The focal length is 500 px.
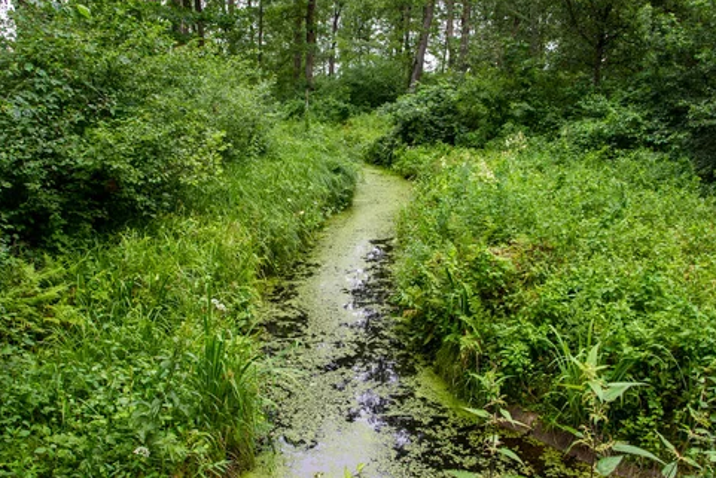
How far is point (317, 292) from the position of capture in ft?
18.2

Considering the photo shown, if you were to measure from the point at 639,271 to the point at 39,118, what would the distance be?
513 cm

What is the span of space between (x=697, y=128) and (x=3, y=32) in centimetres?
951

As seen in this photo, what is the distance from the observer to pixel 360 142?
48.6 feet

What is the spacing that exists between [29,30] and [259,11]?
17.8m

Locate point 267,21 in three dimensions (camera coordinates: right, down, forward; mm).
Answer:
(-3942, -9436, 21655)

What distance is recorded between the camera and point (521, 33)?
21.0 m

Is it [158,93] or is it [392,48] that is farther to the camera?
[392,48]

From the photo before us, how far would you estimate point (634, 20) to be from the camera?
1061 centimetres

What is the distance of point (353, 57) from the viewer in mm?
25098

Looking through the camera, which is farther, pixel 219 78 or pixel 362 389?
pixel 219 78

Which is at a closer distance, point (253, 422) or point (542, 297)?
point (253, 422)

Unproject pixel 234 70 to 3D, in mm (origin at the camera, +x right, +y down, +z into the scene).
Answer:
(-2416, -3288, 9738)

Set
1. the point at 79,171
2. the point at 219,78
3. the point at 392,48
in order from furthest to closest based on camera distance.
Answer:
the point at 392,48 > the point at 219,78 > the point at 79,171

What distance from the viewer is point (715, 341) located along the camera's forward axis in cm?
294

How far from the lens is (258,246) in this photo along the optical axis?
5.90m

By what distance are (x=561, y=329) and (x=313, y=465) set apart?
6.46ft

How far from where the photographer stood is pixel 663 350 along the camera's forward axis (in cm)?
304

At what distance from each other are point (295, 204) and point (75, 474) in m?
5.36

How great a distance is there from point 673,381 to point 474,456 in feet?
4.22

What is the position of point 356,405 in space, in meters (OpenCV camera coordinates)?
(-0.01, 1.22, 3.61)

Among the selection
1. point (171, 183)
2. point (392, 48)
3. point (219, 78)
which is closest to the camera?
point (171, 183)

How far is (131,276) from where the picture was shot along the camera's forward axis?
4.20 meters
